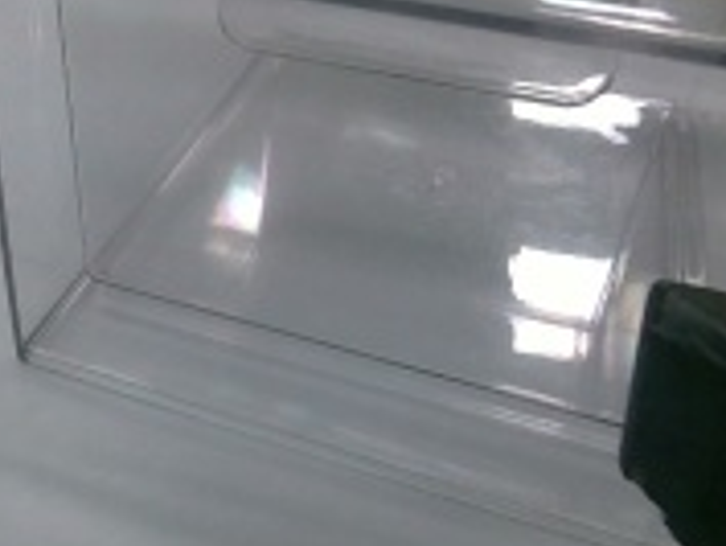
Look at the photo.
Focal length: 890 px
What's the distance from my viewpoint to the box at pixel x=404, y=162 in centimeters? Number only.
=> 27.9
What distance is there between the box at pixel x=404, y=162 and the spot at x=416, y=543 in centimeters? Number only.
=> 13.2
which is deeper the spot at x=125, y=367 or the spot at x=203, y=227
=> spot at x=203, y=227
